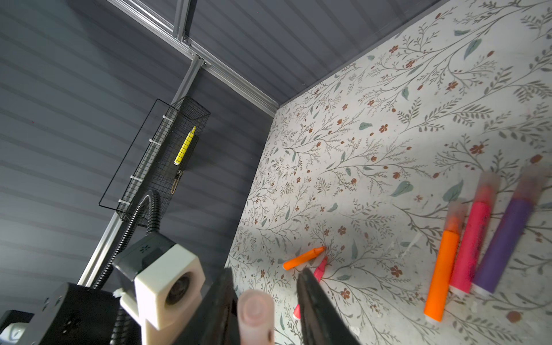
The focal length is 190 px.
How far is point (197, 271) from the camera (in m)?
0.126
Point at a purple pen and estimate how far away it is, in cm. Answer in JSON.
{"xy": [495, 267], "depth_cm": 19.0}
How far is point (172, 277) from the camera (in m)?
0.110
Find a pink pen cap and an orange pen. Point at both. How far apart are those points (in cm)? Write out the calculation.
Pink pen cap: at (256, 302), depth ≈ 8.3 cm
Orange pen: at (311, 254), depth ≈ 38.3 cm
Difference across the image ≈ 14.2 cm
Depth difference = 38.3 − 8.3 = 30.0 cm
Straight-line distance = √(difference across the image² + depth difference²) = √(14.2² + 30.0²) = 33.2 cm
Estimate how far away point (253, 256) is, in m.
0.569
